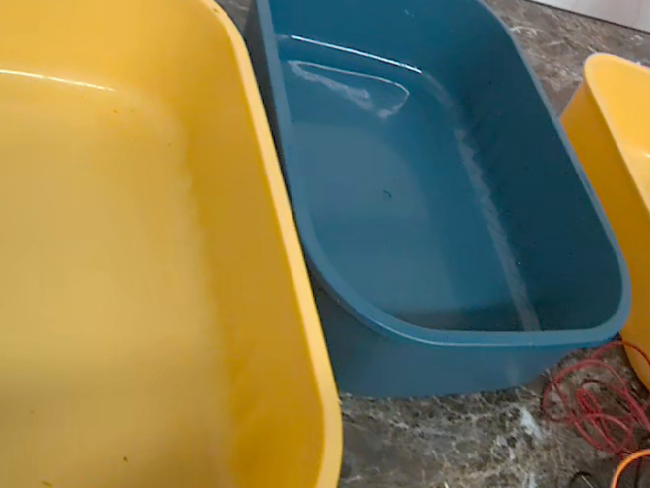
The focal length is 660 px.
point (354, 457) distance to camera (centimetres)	27.0
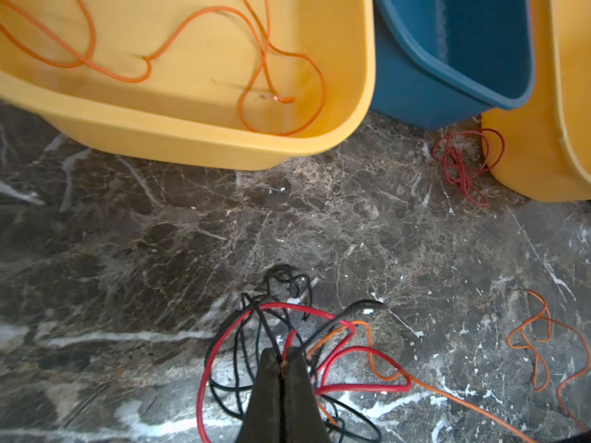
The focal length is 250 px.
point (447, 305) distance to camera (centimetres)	22.9
